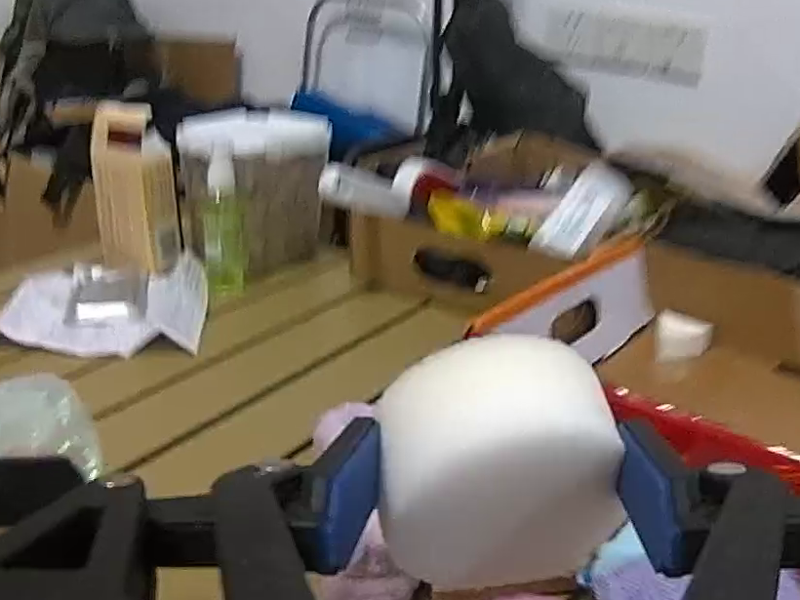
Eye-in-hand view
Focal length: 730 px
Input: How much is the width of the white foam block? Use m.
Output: 0.042
